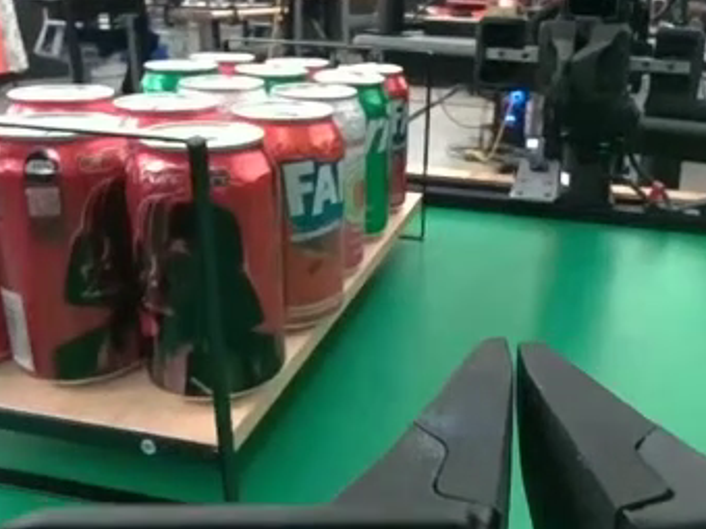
Prompt: How far does the camera sit from the spot at (212,38)?
Response: Approximately 4498 millimeters.

Prompt: What's the z-distance of the spot at (177,351) from the camera?
Response: Approximately 342 millimeters.

Prompt: distance camera the spot at (324,142)
Response: Approximately 379 millimeters.

Prompt: Verify: the spot at (9,507) has smaller depth from the camera than the spot at (362,339). Answer yes or no.
Response: Yes.

Prompt: Let me know the depth of the spot at (233,436).
Response: Approximately 332 millimeters.

Prompt: Depth to the spot at (5,378), please.
Response: Approximately 375 millimeters.

